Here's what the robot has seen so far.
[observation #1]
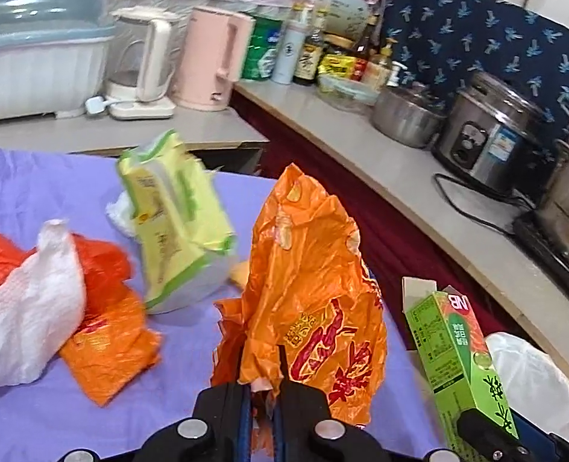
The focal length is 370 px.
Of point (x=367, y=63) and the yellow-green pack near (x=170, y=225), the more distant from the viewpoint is point (x=367, y=63).
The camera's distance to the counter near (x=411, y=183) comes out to 67.8 cm.
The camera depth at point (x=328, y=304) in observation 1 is 13.1 cm.
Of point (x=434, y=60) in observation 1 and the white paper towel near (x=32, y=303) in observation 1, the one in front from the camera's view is the white paper towel near (x=32, y=303) in observation 1.
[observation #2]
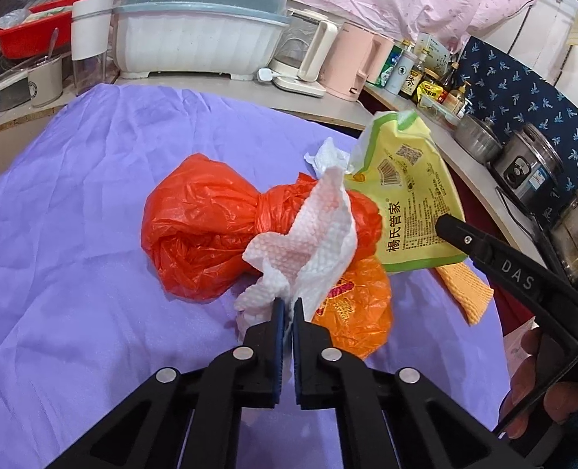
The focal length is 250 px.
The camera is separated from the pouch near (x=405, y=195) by 19.8 cm.
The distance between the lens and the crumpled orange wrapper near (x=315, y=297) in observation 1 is 12.6 cm.
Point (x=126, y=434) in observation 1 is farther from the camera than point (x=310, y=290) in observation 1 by 8.9 cm.
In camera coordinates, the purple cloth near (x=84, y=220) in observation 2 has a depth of 14.9 cm.
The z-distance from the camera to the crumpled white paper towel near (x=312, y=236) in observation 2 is 12.5 cm.
